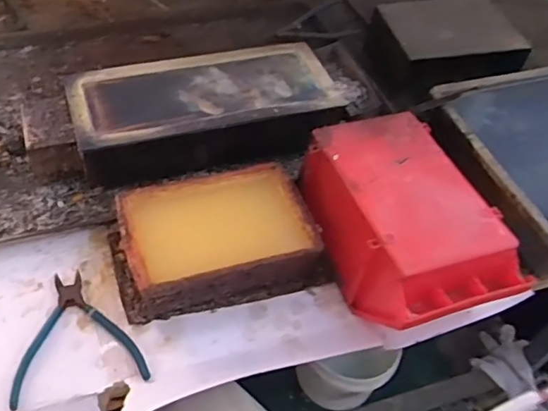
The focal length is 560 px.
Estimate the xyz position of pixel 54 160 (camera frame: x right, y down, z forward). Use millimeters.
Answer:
(-262, -54, 655)

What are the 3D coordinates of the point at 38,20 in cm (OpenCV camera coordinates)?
(-40.5, -31.9, 92.9)

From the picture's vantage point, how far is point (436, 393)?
4.738 ft

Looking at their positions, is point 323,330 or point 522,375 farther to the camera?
point 522,375

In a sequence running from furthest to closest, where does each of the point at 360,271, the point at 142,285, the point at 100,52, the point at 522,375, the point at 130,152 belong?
the point at 522,375 > the point at 100,52 > the point at 130,152 > the point at 360,271 > the point at 142,285

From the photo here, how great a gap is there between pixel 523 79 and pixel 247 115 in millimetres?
466

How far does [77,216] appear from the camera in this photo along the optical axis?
65.6cm

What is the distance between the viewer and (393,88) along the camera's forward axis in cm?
92.4

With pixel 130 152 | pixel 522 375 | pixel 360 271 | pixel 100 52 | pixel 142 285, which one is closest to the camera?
pixel 142 285

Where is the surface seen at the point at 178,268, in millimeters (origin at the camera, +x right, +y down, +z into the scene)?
(-96, 63, 560)

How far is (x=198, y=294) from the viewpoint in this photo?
57.6 centimetres

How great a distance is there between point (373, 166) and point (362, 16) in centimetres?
58.7

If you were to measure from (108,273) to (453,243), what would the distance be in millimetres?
366

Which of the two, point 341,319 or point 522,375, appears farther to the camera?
point 522,375

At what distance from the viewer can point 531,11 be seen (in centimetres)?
116.9

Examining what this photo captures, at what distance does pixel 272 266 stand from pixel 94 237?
0.702 ft

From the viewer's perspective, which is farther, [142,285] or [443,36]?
[443,36]

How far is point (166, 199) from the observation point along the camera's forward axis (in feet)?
2.039

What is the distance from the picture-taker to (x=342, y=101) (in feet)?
2.420

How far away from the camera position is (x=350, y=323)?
0.620 meters

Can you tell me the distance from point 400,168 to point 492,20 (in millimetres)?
467

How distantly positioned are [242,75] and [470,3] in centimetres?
43.7

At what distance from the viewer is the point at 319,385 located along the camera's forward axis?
1349mm
